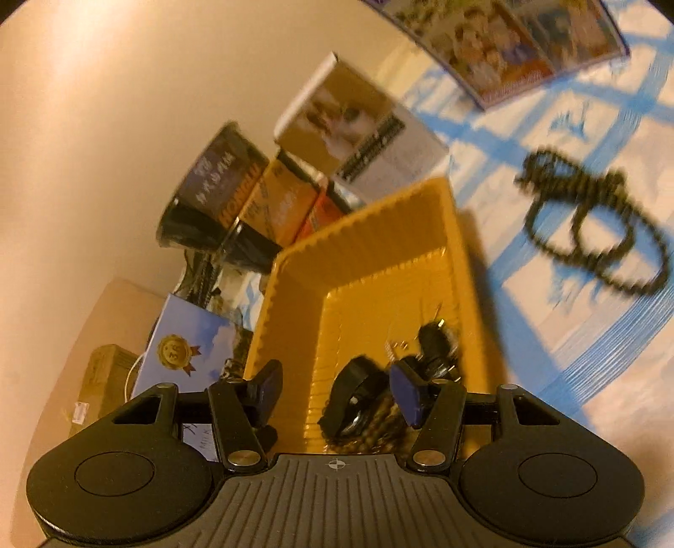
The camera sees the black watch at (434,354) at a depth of 198 millimeters.
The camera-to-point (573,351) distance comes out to 147 millimeters.
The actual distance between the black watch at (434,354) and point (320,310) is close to 185 millimeters.
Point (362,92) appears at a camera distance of 308 millimeters.
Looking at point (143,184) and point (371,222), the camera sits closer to point (371,222).
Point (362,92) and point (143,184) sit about 1172 millimeters from each other.
